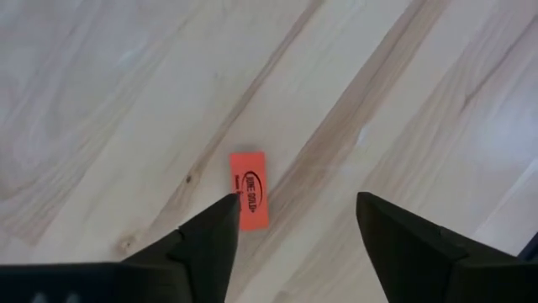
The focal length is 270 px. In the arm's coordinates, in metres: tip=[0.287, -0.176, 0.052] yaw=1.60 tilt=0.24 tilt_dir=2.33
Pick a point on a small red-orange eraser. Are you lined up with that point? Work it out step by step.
Small red-orange eraser: pixel (247, 162)
Where the gripper would land: (270, 167)
Error right in the image ≈ -0.015 m
Error up in the image ≈ 0.005 m
Image right, in the arm's axes = (cos(yaw), sin(yaw)) = (cos(1.60), sin(1.60)) = (-0.029, 1.000)
Image up, in the arm's axes = (-sin(yaw), cos(yaw)) = (-1.000, -0.029)
Move = error right × image right + error up × image up = -0.015 × (-0.029, 1.000) + 0.005 × (-1.000, -0.029) = (-0.005, -0.015) m
Goal = tip + move = (0.287, -0.176) + (-0.005, -0.015) = (0.282, -0.191) m
Length of the move = √((-0.005)² + (-0.015)²) = 0.016 m
Lined up (within 0.02 m)? 0.016 < 0.02, so yes
